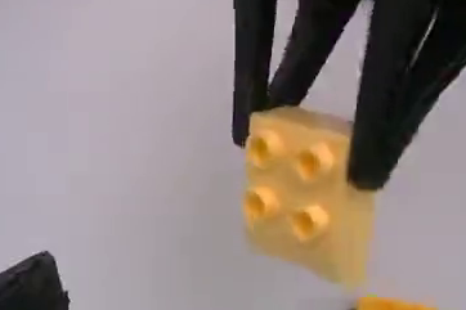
Is the studded yellow block at 305,192 at a distance of less than 9 centimetres from the tips of the gripper fingers? Yes or no?
yes
